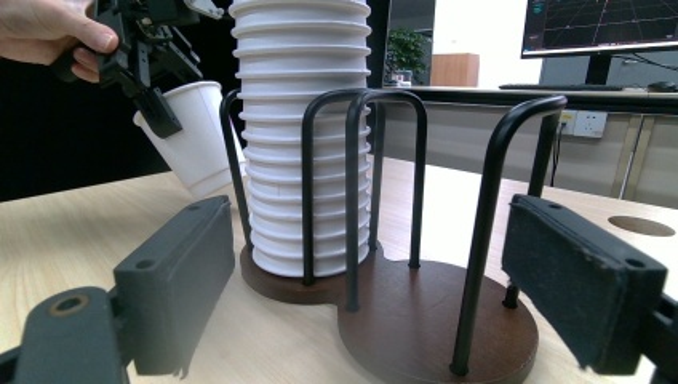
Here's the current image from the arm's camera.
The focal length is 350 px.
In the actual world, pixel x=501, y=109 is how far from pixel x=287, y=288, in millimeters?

1361mm.

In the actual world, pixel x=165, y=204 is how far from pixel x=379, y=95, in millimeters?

312mm.

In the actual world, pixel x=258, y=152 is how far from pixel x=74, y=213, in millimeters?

288mm.

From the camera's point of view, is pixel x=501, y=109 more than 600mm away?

Yes.

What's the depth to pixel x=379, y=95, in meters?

0.186m.

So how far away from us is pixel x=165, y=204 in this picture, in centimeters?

39.7cm.

